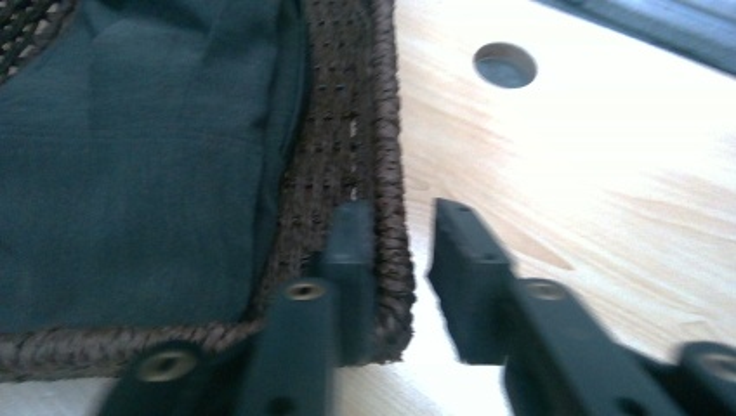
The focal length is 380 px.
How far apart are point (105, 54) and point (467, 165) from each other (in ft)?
0.73

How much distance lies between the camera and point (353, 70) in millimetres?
279

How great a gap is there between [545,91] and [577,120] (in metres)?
0.03

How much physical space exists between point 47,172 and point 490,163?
0.828 feet

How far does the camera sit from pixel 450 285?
0.09 meters

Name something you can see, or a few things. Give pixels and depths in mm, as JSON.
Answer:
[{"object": "cloth", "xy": [131, 156], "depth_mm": 189}]

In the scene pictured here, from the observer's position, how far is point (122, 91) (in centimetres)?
20.0

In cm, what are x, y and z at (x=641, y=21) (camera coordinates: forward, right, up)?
(31.8, 23.3, 15.8)

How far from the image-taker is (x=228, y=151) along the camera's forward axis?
19.7cm

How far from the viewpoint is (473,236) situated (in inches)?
3.32

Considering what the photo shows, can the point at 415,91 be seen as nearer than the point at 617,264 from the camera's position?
No

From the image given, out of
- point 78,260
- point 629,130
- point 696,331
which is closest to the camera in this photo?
point 78,260

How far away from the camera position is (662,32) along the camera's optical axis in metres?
0.31

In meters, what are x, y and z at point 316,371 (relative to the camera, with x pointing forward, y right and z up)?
(0.051, -0.007, -0.022)

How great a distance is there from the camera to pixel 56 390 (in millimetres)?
189

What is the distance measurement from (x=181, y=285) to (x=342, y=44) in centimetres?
20.9

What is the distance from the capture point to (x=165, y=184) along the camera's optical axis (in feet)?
0.61

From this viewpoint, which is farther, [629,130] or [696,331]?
[629,130]
